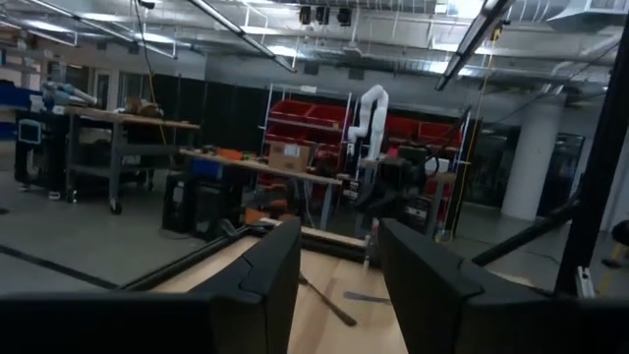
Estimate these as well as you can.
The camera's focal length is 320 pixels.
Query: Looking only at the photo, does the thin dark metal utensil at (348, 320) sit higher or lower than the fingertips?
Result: lower
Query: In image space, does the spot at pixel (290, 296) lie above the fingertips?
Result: no
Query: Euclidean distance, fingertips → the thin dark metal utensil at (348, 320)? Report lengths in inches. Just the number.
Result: 17.6
